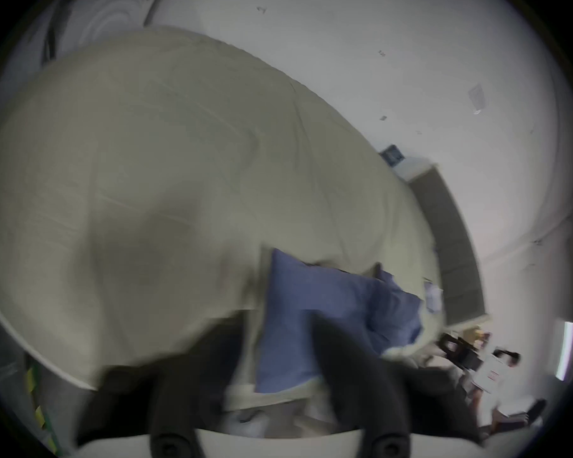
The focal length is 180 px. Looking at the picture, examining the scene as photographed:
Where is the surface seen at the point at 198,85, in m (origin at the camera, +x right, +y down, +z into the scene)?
(-0.174, -0.293, 0.257)

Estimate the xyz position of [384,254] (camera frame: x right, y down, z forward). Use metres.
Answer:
(0.243, 0.063, 0.402)

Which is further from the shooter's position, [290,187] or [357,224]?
[357,224]

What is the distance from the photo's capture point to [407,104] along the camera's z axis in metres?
0.783

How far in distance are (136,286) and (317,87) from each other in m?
1.159

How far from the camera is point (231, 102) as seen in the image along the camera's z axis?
288 millimetres

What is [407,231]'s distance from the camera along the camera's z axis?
0.621 metres

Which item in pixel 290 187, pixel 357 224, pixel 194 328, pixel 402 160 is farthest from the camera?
pixel 402 160

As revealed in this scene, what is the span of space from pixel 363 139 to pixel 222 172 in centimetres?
91.0

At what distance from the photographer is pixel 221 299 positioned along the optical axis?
0.154 metres

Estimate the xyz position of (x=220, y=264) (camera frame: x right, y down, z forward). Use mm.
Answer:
(-65, 34, 167)

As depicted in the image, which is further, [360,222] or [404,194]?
[404,194]

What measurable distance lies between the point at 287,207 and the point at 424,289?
28.67 inches

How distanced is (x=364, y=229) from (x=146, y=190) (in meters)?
0.396

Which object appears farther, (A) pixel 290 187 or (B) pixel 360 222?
(B) pixel 360 222

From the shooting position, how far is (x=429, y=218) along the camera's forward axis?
101.0 cm

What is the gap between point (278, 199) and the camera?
0.252m

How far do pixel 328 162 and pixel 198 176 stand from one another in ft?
1.017

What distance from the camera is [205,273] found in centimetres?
15.5

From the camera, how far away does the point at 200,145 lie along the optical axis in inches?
8.15

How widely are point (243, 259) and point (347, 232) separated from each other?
0.219 metres

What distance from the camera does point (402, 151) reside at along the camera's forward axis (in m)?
1.081

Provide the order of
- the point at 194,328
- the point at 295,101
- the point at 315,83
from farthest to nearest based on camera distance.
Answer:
the point at 315,83 > the point at 295,101 > the point at 194,328
